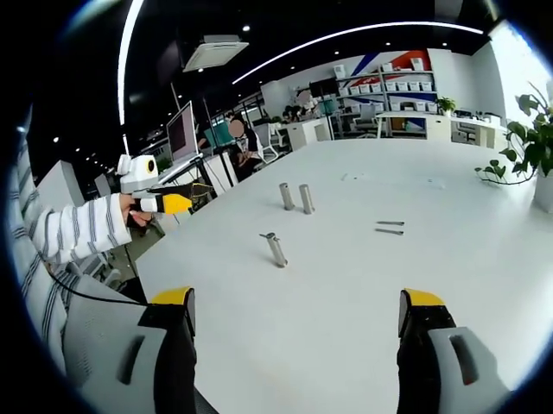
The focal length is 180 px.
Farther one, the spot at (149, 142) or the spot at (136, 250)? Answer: The spot at (149, 142).
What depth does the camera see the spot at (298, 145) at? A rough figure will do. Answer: 12 feet.
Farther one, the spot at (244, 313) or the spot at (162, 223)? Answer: The spot at (162, 223).
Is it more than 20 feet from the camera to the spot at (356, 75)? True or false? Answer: False.
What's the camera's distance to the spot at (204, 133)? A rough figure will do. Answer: 6 feet.
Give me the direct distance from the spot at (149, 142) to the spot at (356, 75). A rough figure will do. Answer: 21 feet.
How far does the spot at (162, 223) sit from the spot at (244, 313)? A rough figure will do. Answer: 7 feet.
